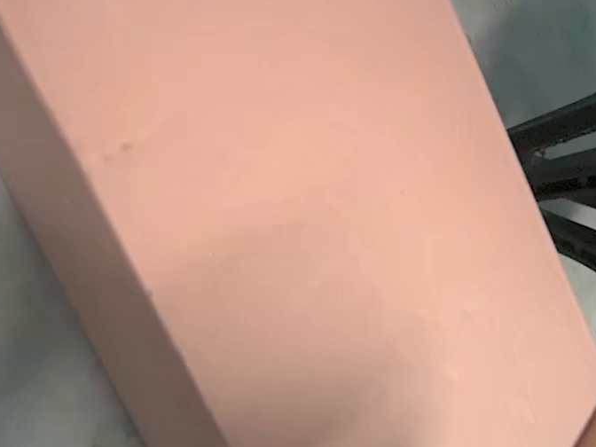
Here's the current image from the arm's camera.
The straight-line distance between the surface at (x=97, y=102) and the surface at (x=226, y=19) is 0.030 meters.
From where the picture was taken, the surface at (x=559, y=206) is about 0.226 meters away.
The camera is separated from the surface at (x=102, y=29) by 0.098 meters.
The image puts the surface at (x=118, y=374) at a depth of 0.124 meters.
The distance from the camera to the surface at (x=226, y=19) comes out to 0.111 meters.
